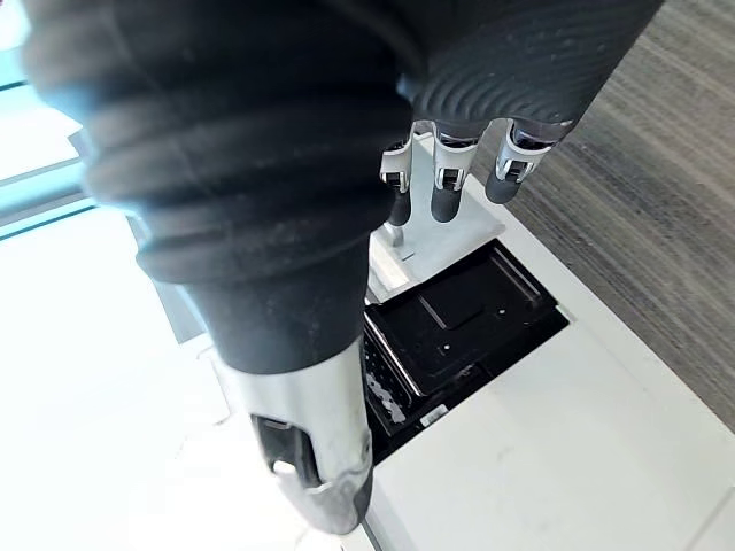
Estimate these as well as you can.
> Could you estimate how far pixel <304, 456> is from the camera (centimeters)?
7.2
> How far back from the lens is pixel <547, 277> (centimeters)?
94.5
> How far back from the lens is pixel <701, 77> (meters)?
0.529
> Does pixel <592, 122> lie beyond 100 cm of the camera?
Nope
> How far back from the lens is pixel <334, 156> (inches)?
2.1
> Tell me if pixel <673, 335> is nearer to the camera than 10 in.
Nope
